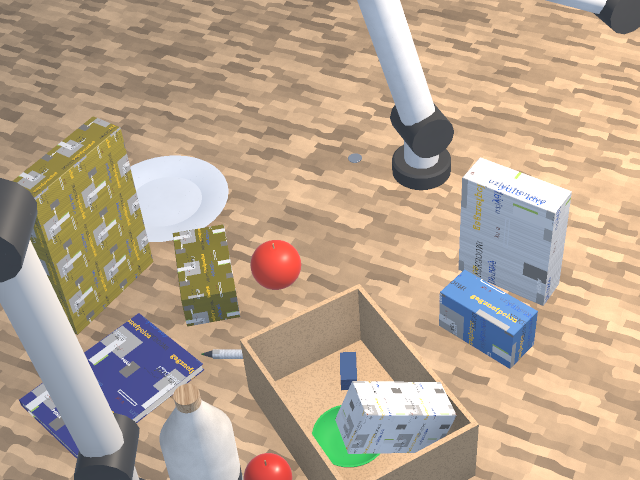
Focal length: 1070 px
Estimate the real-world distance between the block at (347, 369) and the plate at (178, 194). 0.53 m.
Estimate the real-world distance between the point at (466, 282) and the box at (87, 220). 0.59 m.
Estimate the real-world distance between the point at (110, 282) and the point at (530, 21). 1.09 m.
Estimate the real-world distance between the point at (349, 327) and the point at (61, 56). 1.03 m.
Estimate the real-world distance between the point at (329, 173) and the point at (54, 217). 0.57 m.
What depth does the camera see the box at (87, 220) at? 1.62 m.
